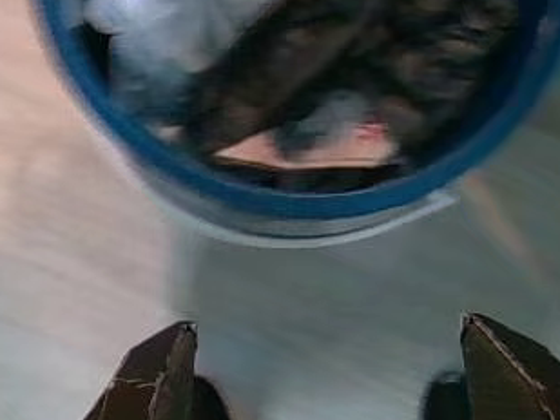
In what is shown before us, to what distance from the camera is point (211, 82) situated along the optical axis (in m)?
0.49

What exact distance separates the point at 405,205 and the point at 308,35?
0.14 metres

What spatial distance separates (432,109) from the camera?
0.45m

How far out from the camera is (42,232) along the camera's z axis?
59.8 centimetres

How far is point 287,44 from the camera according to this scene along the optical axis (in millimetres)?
474

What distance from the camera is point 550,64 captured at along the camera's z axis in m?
0.41

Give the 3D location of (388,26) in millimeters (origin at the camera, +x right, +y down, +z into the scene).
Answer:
(66, -112, 461)

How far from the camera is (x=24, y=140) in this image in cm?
60.3

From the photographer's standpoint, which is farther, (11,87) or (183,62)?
(11,87)

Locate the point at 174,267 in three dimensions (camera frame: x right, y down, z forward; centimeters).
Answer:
(-8.8, 4.8, 61.0)

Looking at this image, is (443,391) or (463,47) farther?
(443,391)

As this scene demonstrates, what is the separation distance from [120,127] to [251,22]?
14.1 cm

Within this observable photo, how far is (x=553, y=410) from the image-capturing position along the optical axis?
8.2 centimetres

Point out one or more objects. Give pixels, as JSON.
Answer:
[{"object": "bin", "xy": [283, 201]}]

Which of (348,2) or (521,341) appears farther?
(348,2)

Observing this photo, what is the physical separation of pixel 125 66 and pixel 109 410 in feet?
1.37

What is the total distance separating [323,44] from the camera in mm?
464

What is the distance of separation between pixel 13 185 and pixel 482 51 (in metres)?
0.38
